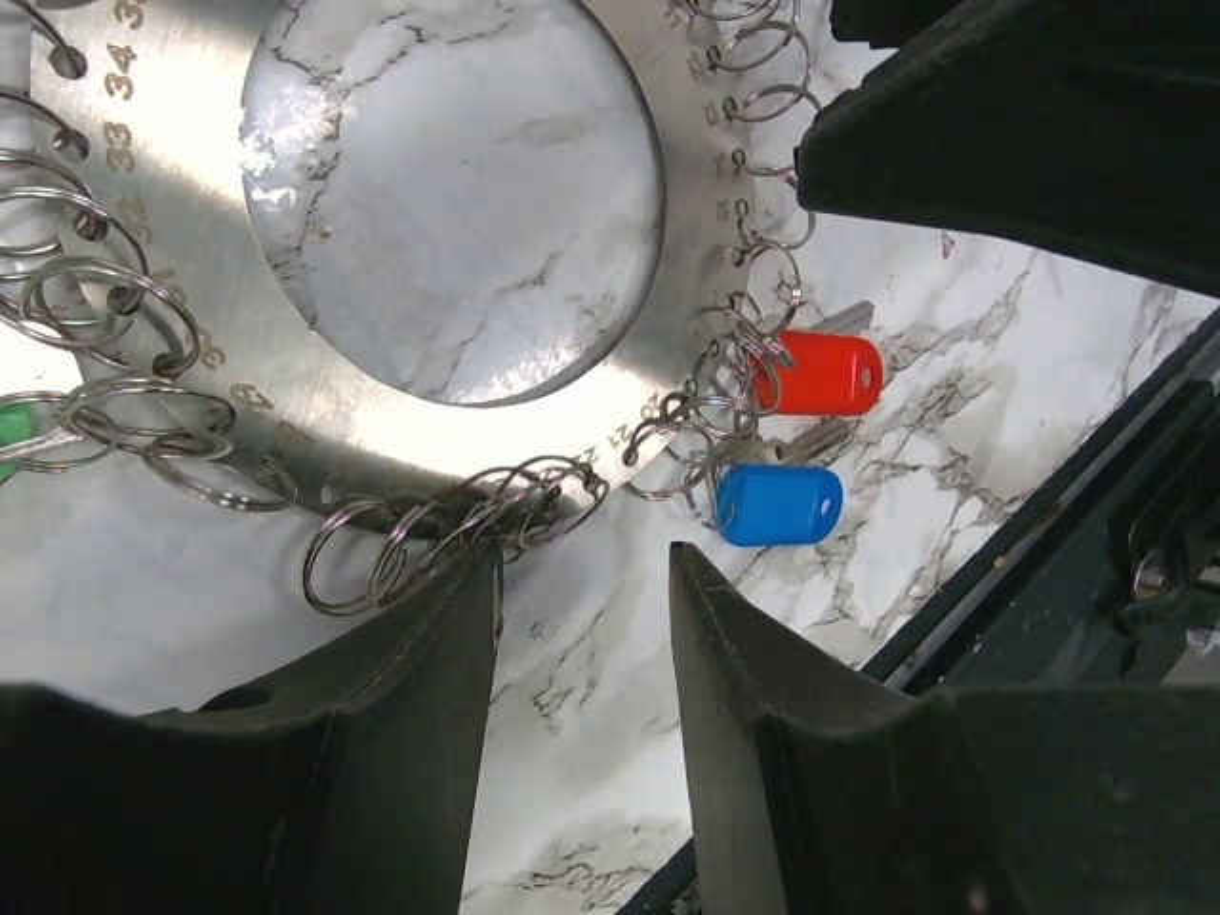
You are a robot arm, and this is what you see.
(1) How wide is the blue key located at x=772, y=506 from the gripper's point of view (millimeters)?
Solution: 22 mm
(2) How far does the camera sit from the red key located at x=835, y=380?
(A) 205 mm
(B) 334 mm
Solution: A
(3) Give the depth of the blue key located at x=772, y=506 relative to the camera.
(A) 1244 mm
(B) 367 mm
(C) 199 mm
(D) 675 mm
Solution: C
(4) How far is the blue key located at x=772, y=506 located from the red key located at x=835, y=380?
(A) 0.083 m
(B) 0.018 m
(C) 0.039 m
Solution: C
